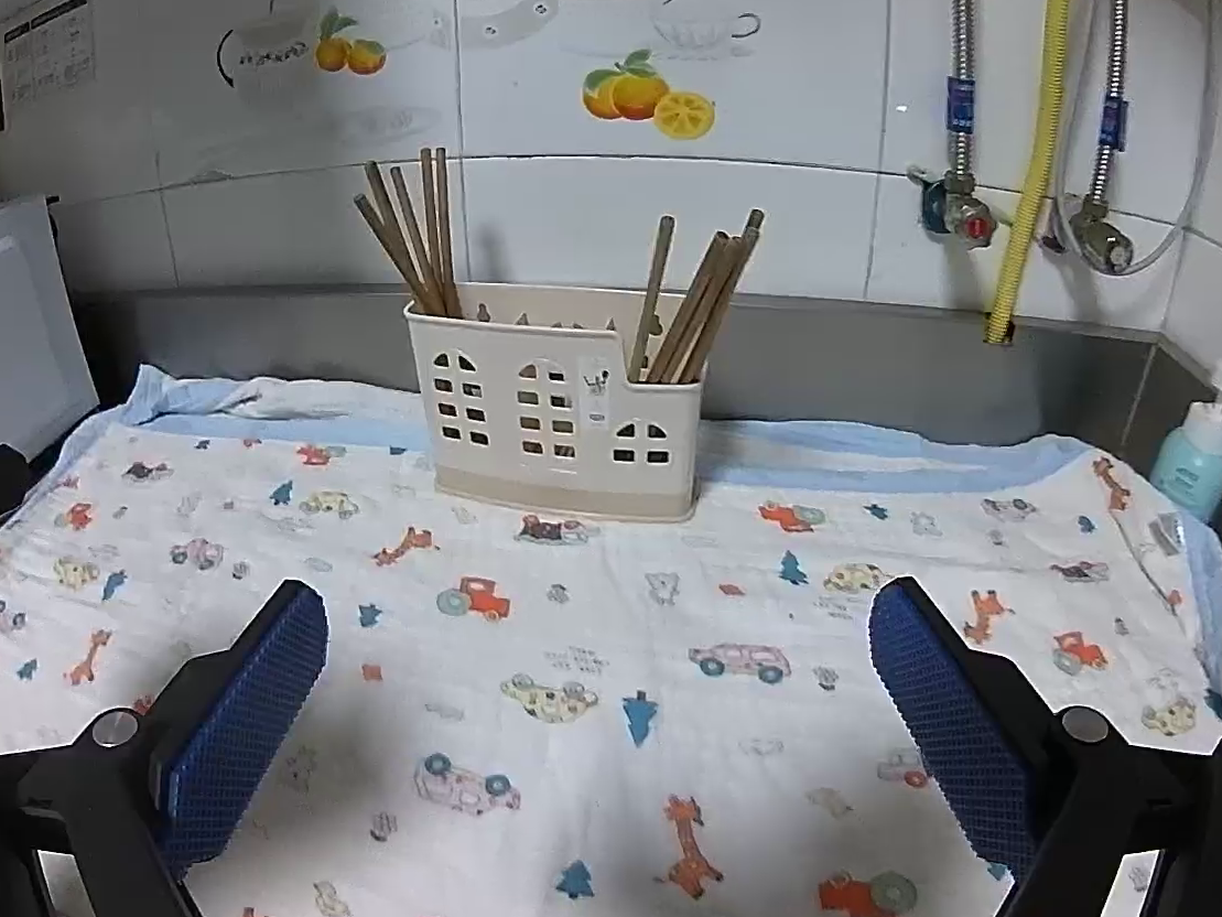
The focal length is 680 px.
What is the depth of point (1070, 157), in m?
0.420
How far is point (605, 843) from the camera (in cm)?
25.8
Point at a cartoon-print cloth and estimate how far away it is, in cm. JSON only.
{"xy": [597, 802], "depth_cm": 27.8}
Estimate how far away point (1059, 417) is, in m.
0.518
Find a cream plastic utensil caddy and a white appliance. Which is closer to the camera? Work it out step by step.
Cream plastic utensil caddy: at (537, 414), depth ≈ 43.9 cm
White appliance: at (29, 375), depth ≈ 49.4 cm
Compare the depths: 43.9 < 49.4
Closer to the camera: cream plastic utensil caddy
